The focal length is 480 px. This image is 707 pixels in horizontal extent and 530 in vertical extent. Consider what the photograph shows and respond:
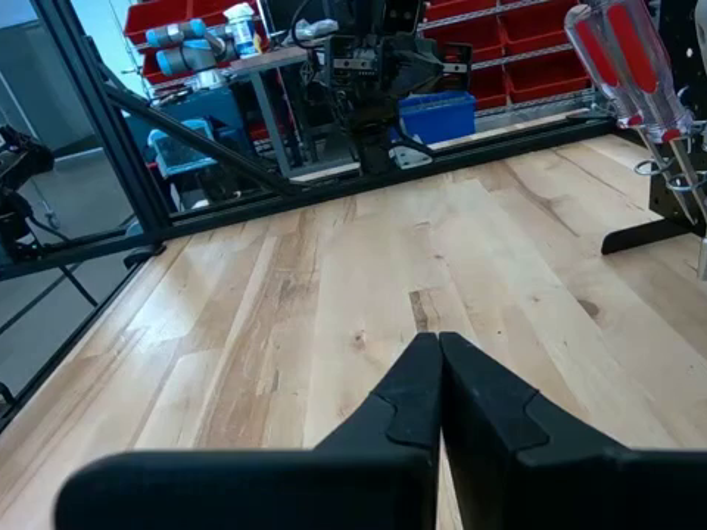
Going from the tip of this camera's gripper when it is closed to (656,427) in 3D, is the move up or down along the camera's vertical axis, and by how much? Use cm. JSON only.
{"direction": "down", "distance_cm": 7.2}

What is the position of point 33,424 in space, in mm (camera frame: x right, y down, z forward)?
(-270, 136, 422)

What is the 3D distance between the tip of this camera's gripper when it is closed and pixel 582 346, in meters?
0.261

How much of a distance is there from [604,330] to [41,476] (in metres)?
0.422

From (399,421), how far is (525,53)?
3.934 meters

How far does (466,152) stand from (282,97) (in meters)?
2.537

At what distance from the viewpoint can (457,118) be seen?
2.698 metres

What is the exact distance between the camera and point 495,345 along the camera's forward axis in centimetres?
35.0

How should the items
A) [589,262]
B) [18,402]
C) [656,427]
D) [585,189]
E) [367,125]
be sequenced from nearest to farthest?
1. [656,427]
2. [589,262]
3. [18,402]
4. [585,189]
5. [367,125]

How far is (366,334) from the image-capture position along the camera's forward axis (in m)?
0.407

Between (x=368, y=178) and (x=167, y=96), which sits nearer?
(x=368, y=178)

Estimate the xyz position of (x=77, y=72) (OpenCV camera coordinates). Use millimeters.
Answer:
(-371, -259, 670)

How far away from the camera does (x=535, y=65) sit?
3.467 metres

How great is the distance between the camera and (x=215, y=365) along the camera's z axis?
42.6cm

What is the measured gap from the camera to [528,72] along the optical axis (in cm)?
349.5

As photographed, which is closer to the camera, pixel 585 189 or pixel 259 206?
pixel 585 189

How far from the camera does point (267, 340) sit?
17.32 inches

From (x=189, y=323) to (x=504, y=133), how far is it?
570 millimetres

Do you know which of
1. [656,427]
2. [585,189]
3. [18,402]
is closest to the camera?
[656,427]

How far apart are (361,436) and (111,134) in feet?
2.500

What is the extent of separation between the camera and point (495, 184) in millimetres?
636

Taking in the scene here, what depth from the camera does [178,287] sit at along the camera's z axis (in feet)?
1.973

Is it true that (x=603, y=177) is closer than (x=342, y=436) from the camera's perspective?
No

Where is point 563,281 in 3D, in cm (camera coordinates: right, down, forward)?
(18.1, 1.5, 39.6)

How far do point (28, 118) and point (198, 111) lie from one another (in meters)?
3.086

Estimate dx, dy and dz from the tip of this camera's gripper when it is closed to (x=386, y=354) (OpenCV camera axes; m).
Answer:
(0.007, 0.052, 0.269)

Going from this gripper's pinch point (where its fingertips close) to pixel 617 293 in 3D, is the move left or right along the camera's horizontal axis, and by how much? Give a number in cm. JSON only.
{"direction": "right", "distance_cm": 19.2}
